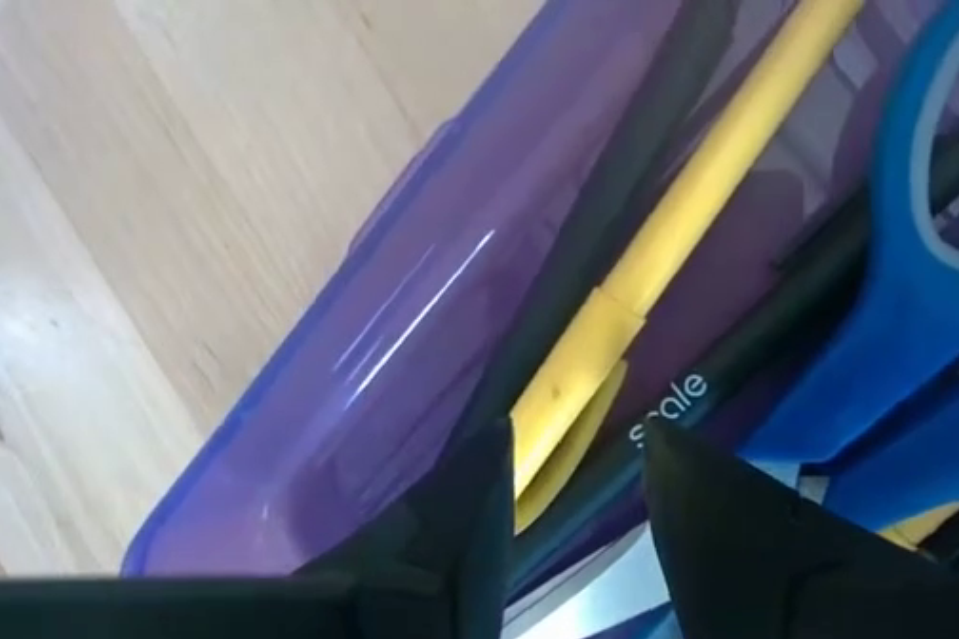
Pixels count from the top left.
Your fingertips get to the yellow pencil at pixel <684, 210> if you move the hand 0.02m to the right, 0.04m up and 0.01m forward.
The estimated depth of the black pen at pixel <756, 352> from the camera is 0.11m.
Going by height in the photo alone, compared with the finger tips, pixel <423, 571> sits lower.
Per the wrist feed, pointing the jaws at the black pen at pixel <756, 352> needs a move up.
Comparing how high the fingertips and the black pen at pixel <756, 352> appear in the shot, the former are lower.
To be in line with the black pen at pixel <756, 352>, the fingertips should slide 0.03m to the right.
